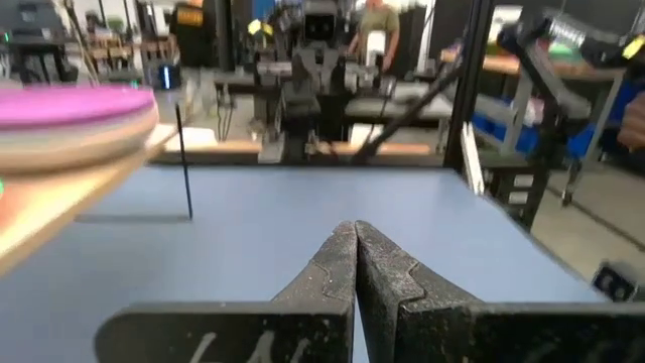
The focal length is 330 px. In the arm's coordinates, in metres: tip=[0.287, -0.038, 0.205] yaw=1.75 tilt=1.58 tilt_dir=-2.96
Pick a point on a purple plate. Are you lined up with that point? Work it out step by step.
Purple plate: pixel (95, 109)
Going straight down, the gripper lands: below the image
Gap right in the image ≈ -0.220 m
Gap up in the image ≈ 0.200 m
Image right, in the arm's axes = (cos(yaw), sin(yaw)) = (cos(1.75), sin(1.75)) = (-0.178, 0.984)
Image up, in the arm's axes = (-sin(yaw), cos(yaw)) = (-0.984, -0.178)
Move = gap right × image right + gap up × image up = -0.220 × (-0.178, 0.984) + 0.200 × (-0.984, -0.178) = (-0.158, -0.252) m
Goal = tip + move = (0.287, -0.038) + (-0.158, -0.252) = (0.129, -0.290) m
Length of the move = √((-0.158)² + (-0.252)²) = 0.297 m
Lined up (within 0.02 m)? 0.297 ≥ 0.02, so no
